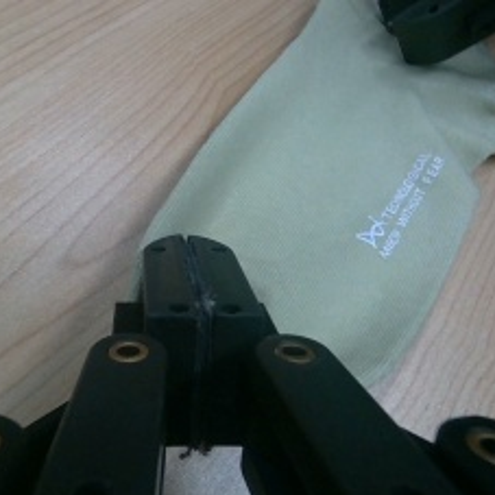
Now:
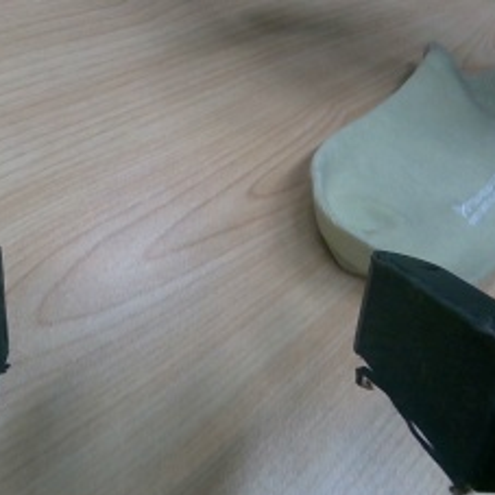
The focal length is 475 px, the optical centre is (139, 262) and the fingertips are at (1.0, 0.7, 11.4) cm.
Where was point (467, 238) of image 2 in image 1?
[381, 281]
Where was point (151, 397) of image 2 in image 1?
out of view
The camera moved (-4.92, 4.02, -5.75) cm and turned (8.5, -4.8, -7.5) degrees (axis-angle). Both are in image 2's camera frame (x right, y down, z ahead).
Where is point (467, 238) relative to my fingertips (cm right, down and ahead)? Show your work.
Same point in image 1: (381, 281)
Lens distortion: small
Without the rotation = (381, 281) rotated by (-8.5, 4.8, 7.5) degrees = (430, 392)
Disparity in y = 392 - 238 = 154 px
Pixels from centre = 392 - 262 = 130 px
Depth = (focal length * move down - pixels from centre * move ahead) / disparity = (475 * 4.02 - 130 * (-5.75)) / 154 = (1909.5 - (-747.5)) / 154 = 2657 / 154 = 17.3 cm
Right of the camera ≈ 12.1 cm
Down from the camera ≈ -0.9 cm
Offset = (right, down, depth) - fingertips = (12.1, -0.9, 17.3) - (1.0, 0.7, 11.4) = (11.1, -1.6, 5.9) cm
Would the fingertips close on that exact spot? no
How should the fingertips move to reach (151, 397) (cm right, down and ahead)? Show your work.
Same point in image 1: out of view, so can't triangulate
Depth by eye ≈ 12.2 cm
Right of the camera = (x - centre x) * depth / focal length = (151 - 139) * 12.2 / 475 = 0.3 cm
Down from the camera = (y - centre y) * depth / focal length = (397 - 262) * 12.2 / 475 = 3.5 cm
Offset = (right, down, depth) - fingertips = (0.3, 3.5, 12.2) - (1.0, 0.7, 11.4) = (-0.7, 2.8, 0.8) cm
Would the fingertips close on that exact spot? no
